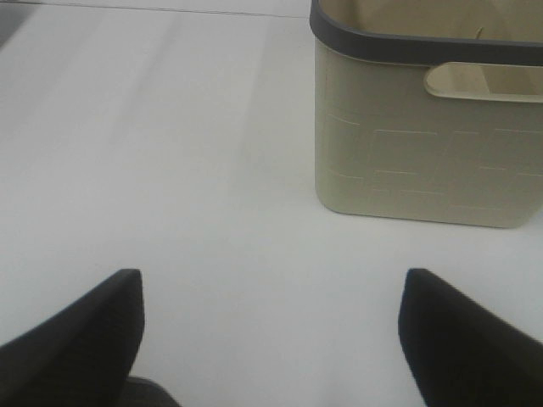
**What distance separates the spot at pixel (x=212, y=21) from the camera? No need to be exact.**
The camera is 67 cm from the spot at pixel (x=212, y=21).

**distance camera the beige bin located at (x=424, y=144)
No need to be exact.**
The depth is 34 cm.

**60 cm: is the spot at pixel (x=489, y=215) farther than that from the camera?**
No.

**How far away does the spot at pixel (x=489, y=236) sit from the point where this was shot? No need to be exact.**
Maybe 43 cm.

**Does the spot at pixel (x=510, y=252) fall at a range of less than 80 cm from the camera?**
Yes.

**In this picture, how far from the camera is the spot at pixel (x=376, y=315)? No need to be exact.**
The spot at pixel (x=376, y=315) sits about 38 cm away.

